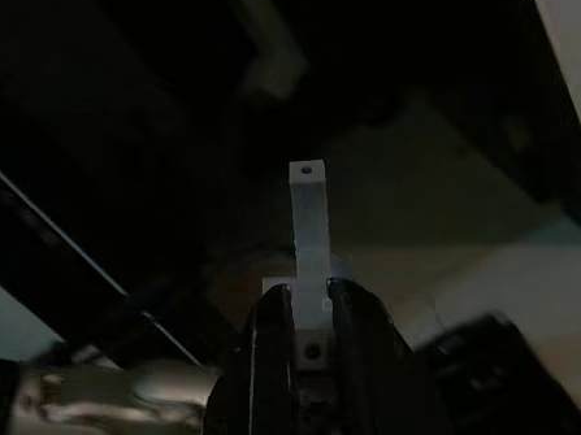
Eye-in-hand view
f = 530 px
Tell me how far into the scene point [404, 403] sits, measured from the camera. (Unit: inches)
3 in.
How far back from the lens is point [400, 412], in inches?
3 in.
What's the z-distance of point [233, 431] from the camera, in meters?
0.07 m.
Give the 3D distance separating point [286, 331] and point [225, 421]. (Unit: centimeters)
2 cm.
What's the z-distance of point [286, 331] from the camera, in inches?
4 in.
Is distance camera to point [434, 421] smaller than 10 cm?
Yes.
